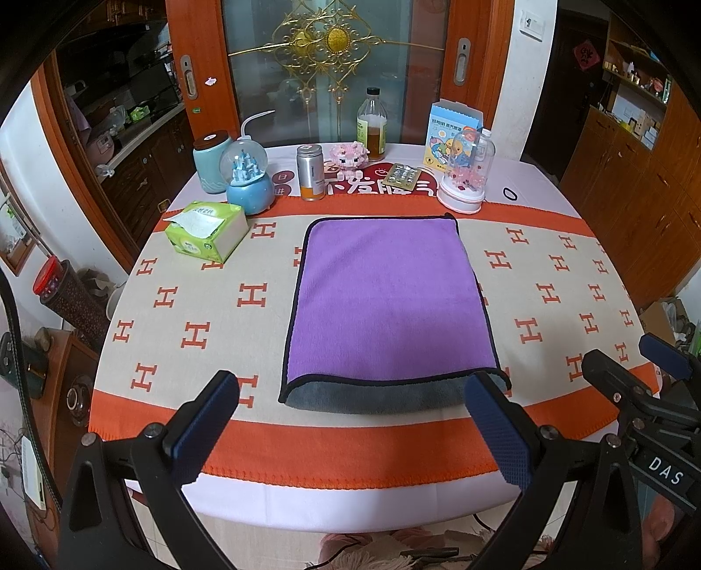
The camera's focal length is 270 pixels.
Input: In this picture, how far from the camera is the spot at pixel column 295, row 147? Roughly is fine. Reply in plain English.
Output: 70 cm or so.
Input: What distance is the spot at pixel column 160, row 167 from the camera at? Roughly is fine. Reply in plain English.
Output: Approximately 126 cm.
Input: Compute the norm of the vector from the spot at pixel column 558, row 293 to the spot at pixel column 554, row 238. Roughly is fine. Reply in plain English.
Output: Roughly 18 cm in a straight line.
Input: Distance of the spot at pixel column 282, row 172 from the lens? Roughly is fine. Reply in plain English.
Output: 61 cm from the camera.
